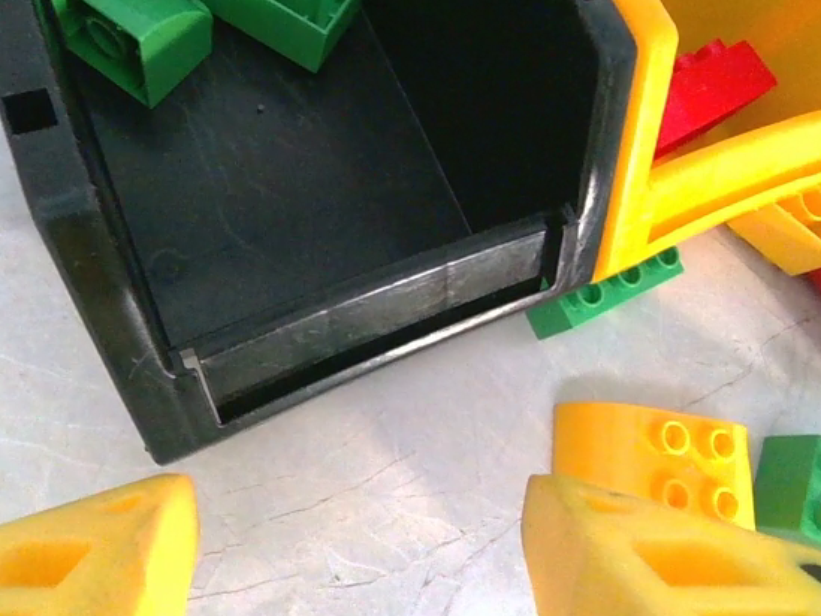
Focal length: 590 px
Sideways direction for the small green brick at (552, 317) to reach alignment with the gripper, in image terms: left.
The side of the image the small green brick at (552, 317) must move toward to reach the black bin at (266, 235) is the left.
